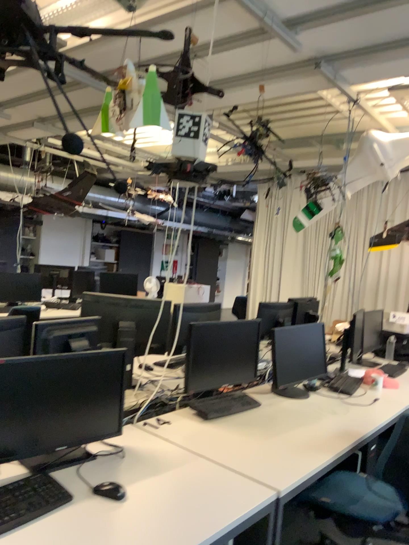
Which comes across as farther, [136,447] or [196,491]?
[136,447]

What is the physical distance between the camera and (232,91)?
3496 millimetres

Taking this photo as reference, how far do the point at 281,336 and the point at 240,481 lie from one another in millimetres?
1240

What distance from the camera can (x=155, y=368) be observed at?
2.96 meters

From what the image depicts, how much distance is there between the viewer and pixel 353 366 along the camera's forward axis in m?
3.72

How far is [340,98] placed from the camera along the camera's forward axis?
10.6 ft

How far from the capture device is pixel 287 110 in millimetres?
4492

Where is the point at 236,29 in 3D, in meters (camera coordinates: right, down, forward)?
(0.18, -1.36, 2.57)

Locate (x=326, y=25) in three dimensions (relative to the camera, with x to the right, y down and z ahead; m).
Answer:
(0.64, -1.31, 2.42)

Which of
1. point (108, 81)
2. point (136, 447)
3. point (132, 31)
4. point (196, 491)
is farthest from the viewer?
point (136, 447)

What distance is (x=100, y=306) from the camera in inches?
107

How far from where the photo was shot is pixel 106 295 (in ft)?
9.51

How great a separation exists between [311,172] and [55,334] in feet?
6.19

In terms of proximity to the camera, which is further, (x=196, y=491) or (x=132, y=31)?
(x=196, y=491)

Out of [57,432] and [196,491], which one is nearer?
[196,491]

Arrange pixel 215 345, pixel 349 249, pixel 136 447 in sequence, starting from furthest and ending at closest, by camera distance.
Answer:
1. pixel 349 249
2. pixel 215 345
3. pixel 136 447

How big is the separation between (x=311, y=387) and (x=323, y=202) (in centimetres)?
181

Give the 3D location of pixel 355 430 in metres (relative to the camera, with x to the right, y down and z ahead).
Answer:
(0.76, 0.81, 2.31)

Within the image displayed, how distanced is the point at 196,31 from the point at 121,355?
6.30 feet

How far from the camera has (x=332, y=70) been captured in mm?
2939

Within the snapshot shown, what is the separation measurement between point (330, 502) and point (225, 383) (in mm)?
766

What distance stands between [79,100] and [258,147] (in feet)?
8.33

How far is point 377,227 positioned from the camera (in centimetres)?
420
